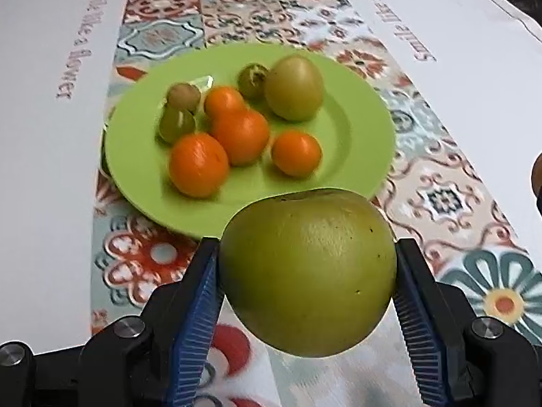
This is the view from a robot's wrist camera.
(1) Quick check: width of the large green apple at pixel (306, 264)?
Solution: 0.046 metres
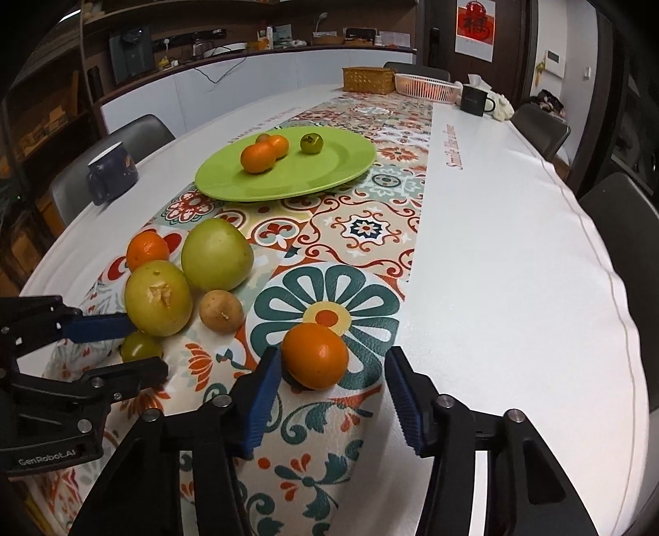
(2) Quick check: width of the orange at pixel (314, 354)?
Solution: 0.034 metres
